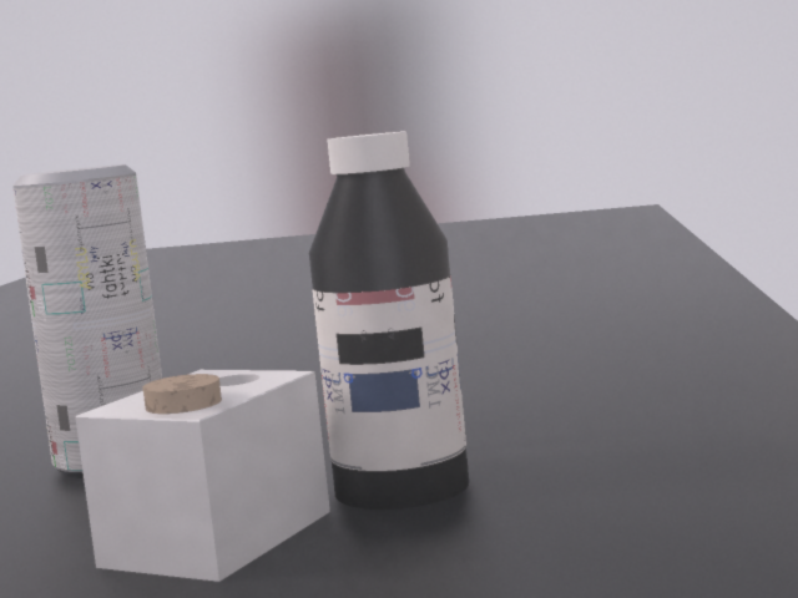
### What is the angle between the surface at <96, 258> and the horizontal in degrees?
90 deg

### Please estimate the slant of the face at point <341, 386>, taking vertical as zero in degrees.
0 deg

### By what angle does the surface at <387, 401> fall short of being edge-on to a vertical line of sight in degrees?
0 deg

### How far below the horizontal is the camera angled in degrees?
8 deg

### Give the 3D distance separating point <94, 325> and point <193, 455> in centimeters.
15.1 cm

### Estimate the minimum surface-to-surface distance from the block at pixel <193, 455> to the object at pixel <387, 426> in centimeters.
0.8 cm

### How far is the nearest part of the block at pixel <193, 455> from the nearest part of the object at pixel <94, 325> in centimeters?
7.0 cm

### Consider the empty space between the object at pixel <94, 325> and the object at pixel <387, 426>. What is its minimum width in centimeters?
10.0 cm

